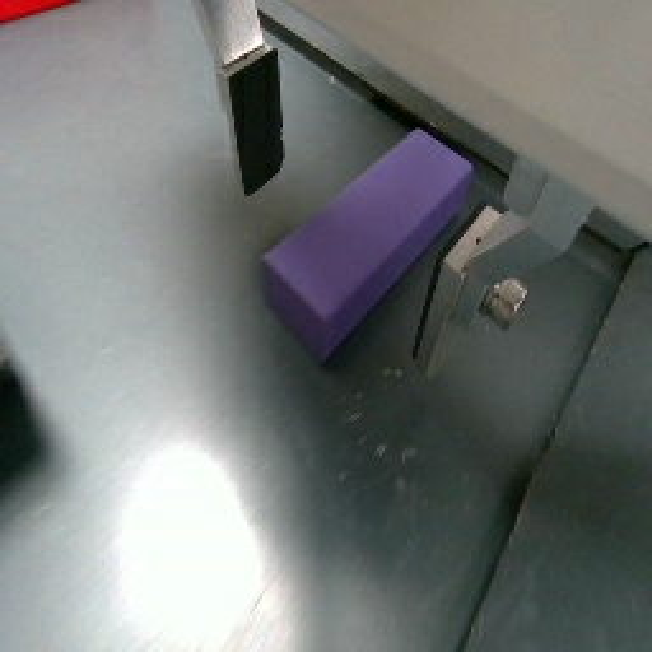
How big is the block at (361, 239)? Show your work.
Actual span ≈ 10.0 cm
Edges: (282, 320), (451, 150)
Apparent span = √((451 − 282)² + (320 − 150)²) = 240 px
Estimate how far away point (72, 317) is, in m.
0.152
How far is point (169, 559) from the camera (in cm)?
11.4
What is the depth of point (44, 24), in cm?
26.0
